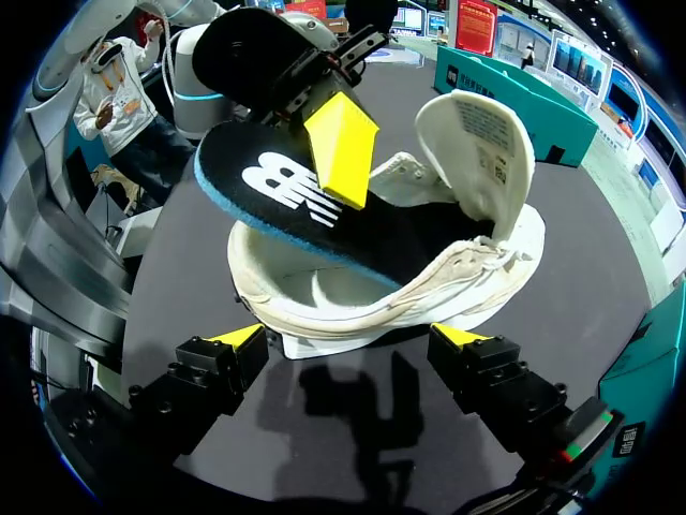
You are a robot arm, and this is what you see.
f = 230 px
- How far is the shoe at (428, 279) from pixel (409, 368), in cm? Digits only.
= 10.7
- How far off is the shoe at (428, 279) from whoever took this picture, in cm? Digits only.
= 10.5
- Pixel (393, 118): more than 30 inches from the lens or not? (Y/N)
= N.
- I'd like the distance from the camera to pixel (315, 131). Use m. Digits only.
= 0.078
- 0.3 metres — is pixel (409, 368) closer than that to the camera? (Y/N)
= Y.
